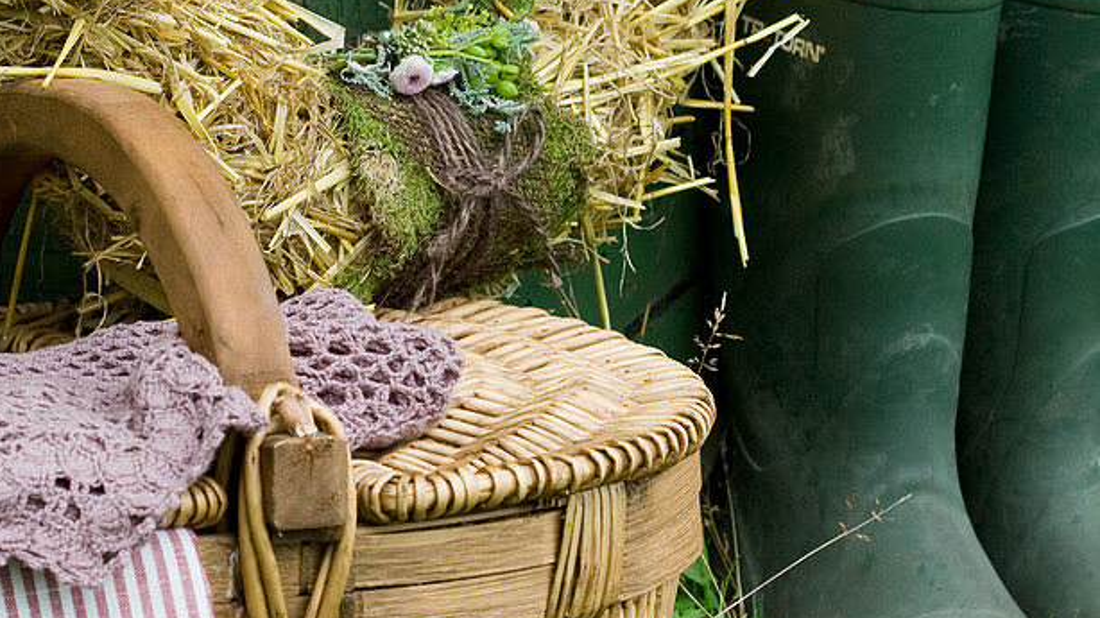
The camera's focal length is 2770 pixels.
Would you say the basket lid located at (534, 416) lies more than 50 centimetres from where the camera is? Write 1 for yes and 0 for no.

1

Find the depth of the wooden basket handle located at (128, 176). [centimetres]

Roughly 113.5 centimetres.

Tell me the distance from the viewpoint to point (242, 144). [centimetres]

Its depth is about 126.4 centimetres.

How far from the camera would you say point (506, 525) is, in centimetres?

The depth is 109.3 centimetres.

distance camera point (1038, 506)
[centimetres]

144.1 centimetres or so.

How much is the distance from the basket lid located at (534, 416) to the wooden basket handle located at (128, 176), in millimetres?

It comes to 193 millimetres.

